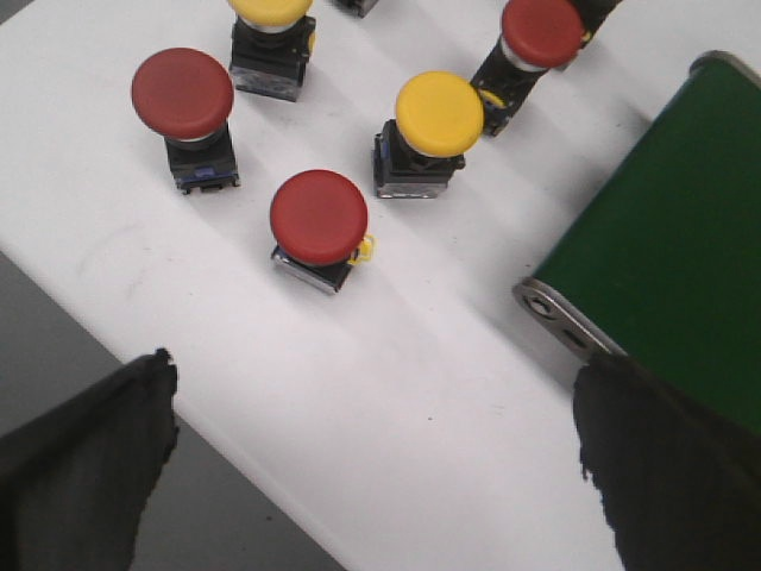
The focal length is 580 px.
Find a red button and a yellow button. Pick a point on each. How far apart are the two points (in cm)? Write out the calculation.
Red button: at (542, 30), depth: about 25.9 cm
Yellow button: at (440, 110), depth: about 24.2 cm
Offset across the image: about 6.1 cm
Depth offset = 25.9 - 24.2 = 1.7 cm
Total distance = sqrt(offset across the image^2 + depth offset^2) = sqrt(6.1^2 + 1.7^2) = 6.3 cm
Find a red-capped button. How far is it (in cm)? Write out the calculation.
Location: (181, 86)
Edge pixels: (132, 93), (232, 93)
Apparent size = 232 - 132 = 100 px
True size: about 3.7 cm
Distance = focal length * true size / apparent size = 580 * 3.7 / 100 = 21.5 cm
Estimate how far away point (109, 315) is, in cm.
27.3
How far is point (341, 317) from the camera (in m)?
0.290
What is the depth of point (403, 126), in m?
0.241
